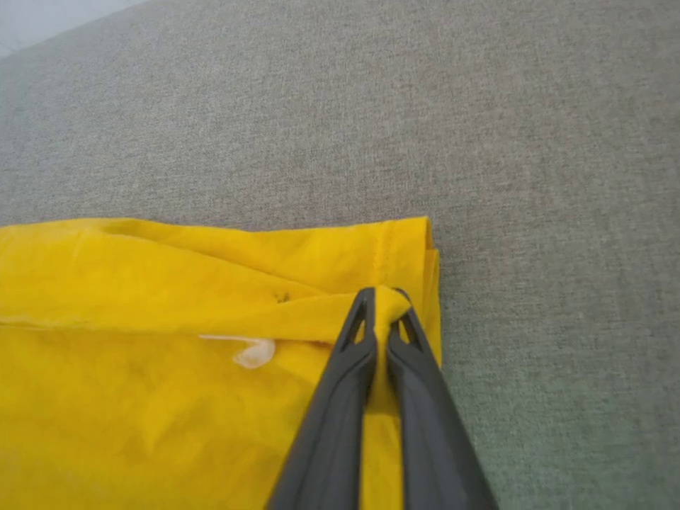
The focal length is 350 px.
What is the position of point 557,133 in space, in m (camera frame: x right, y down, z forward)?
(0.090, -0.051, 0.135)

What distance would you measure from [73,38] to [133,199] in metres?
0.244

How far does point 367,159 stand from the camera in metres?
0.157

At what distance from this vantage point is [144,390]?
143 millimetres

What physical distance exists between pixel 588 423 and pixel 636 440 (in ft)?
0.048

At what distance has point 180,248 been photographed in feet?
0.481

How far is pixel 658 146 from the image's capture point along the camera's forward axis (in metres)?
0.122

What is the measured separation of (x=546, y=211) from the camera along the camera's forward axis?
4.95 inches

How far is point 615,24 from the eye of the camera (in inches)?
5.83

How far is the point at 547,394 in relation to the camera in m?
0.109

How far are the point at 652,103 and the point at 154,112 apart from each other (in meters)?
0.256

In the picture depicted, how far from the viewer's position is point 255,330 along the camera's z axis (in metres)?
0.129

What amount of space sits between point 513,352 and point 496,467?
38mm

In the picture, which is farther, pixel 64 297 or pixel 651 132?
pixel 64 297

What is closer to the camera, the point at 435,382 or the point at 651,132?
the point at 435,382

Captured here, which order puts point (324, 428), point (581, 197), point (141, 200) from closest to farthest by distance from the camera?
point (324, 428), point (581, 197), point (141, 200)

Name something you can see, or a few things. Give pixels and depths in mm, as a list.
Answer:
- white label [250,350]: 132 mm

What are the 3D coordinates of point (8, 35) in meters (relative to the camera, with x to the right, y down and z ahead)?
(-0.463, -0.307, 0.507)
